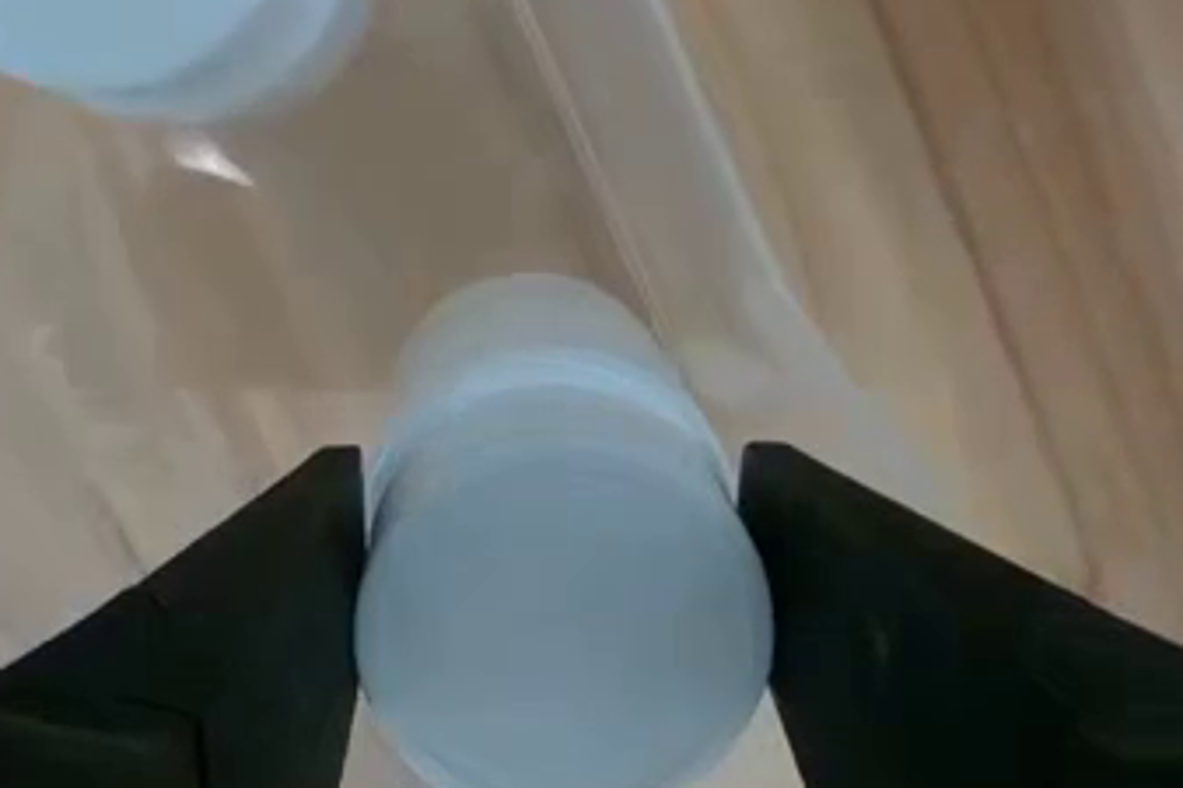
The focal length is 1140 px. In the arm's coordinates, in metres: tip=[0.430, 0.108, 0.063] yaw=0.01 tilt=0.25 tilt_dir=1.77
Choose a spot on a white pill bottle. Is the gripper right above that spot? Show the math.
White pill bottle: at (558, 579)
Where the gripper would land: (567, 500)
Gap right in the picture ≈ -0.001 m
Gap up in the picture ≈ -0.002 m
Picture right, in the arm's axes = (cos(yaw), sin(yaw)) = (cos(0.01), sin(0.01)) = (1.000, 0.010)
Picture up, in the arm's axes = (-sin(yaw), cos(yaw)) = (-0.010, 1.000)
Move = gap right · picture right + gap up · picture up = -0.001 · (1.000, 0.010) + (-0.002) · (-0.010, 1.000) = (-0.001, -0.002) m
Target = tip + move = (0.430, 0.108) + (-0.001, -0.002) = (0.429, 0.106) m
Distance to move = √((-0.001)² + (-0.002)²) = 0.002 m
Lined up (within 0.02 m)? 0.002 < 0.02, so yes
